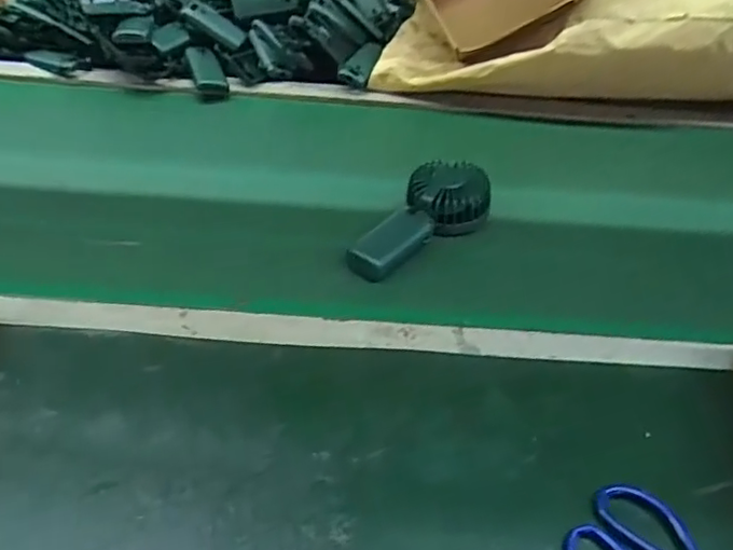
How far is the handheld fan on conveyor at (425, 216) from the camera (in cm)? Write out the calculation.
Opposite edges: (345, 256), (489, 179)
Actual size ~ 16.1 cm
Size in the image = sqrt((489 - 345)**2 + (256 - 179)**2) = 163 px
Focal length ~ 650 px
Distance from the camera = focal length * actual size / size in the image = 650 * 16.1 / 163 = 64.2 cm
